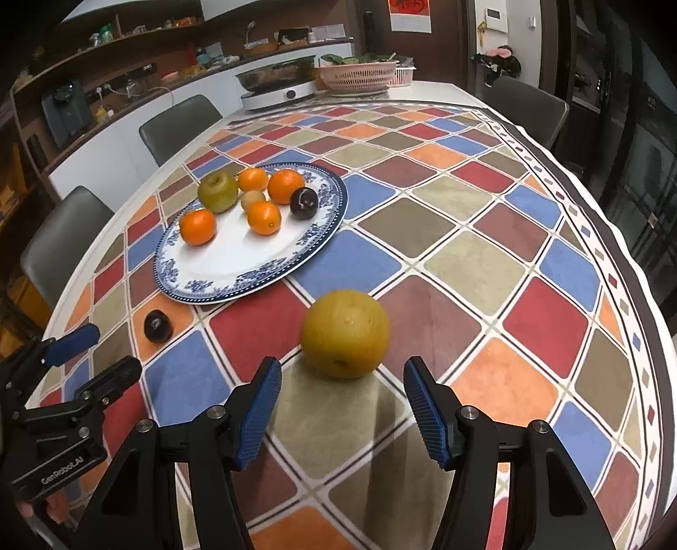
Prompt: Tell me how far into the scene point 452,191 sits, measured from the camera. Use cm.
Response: 24.8

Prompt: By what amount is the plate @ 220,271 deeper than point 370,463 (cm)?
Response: 9.3

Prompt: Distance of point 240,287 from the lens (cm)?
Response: 18.4

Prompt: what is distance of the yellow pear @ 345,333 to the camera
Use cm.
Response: 12.0

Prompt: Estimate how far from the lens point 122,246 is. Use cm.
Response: 28.6

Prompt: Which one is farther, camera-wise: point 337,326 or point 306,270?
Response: point 306,270

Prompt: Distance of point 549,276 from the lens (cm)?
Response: 17.0

